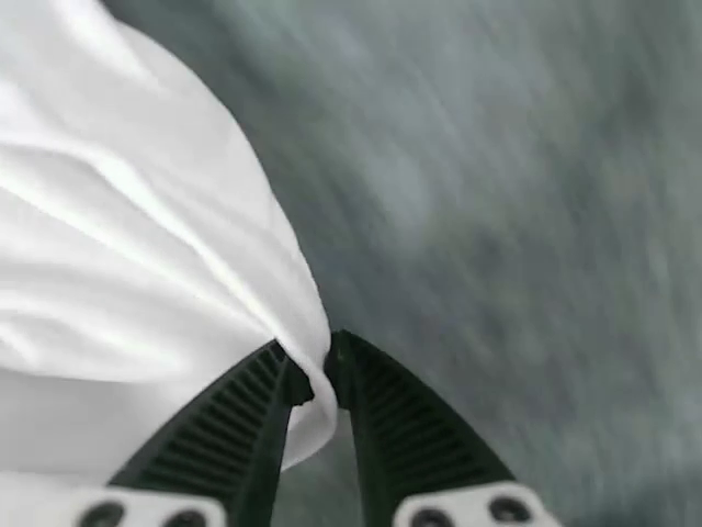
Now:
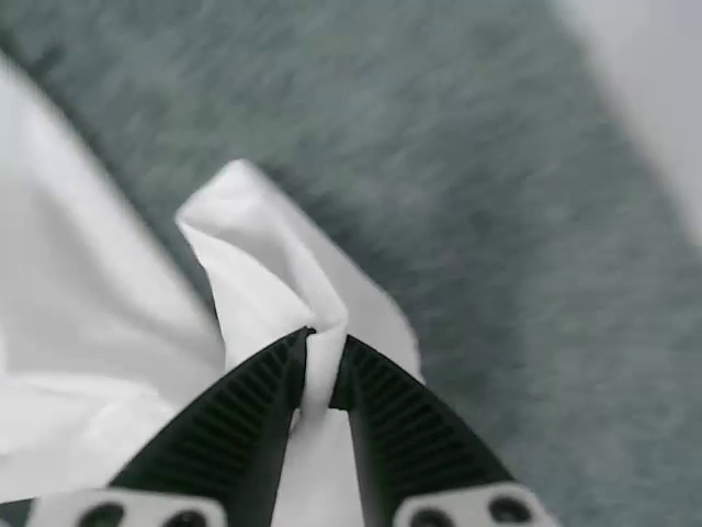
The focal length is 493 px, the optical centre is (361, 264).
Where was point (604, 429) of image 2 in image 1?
out of view
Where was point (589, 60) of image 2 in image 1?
out of view
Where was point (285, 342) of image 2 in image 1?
moved
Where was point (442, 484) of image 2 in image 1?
on the gripper
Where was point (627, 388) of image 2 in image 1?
out of view
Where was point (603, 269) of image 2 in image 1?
out of view
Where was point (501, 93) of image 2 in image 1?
out of view
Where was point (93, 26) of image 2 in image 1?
out of view
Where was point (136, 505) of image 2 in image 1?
on the gripper
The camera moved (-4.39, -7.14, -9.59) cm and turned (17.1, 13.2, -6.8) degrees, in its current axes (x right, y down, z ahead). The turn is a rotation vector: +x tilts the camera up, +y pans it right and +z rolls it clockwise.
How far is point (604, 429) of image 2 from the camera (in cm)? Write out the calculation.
Match in image 1: out of view, so can't triangulate
Depth ~ 25.1 cm
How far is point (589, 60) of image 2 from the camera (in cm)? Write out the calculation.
Match in image 1: out of view, so can't triangulate
Depth ~ 22.8 cm
